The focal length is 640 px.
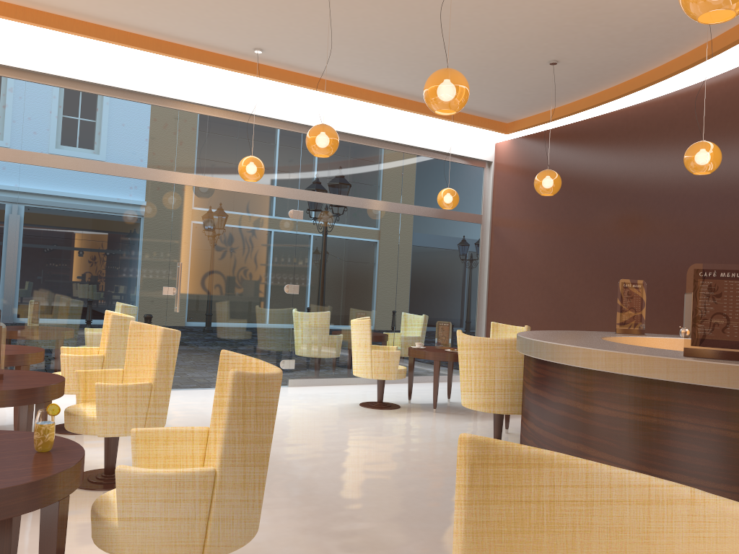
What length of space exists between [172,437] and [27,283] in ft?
16.7

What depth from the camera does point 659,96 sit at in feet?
25.5

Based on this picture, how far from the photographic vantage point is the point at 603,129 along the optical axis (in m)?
8.33

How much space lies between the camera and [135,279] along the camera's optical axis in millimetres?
7509

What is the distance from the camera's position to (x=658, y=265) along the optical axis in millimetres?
7397

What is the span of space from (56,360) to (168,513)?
5677 millimetres

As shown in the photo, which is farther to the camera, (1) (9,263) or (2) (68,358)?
(1) (9,263)

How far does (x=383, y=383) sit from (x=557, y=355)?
14.1 feet

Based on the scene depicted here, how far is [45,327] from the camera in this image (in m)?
7.03

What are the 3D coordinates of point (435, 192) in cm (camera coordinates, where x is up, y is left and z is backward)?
(129, -100, -972)

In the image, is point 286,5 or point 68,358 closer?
point 68,358

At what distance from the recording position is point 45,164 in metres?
7.01

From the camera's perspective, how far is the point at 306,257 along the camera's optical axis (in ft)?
28.3

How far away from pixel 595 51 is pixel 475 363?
12.2 feet

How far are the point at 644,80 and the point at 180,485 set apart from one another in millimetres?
7091

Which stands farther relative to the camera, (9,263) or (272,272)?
(272,272)

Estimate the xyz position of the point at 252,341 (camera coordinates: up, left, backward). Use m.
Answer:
(-0.83, 1.51, -8.25)

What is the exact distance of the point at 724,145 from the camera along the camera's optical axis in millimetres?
6614

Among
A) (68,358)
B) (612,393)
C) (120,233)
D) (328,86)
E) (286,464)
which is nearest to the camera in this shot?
(612,393)

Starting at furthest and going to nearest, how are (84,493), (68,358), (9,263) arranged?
(9,263)
(68,358)
(84,493)

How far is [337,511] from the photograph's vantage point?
3.79m

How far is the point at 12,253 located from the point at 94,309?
1.03 m

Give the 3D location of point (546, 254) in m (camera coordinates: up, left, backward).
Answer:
(0.32, -2.52, -9.12)
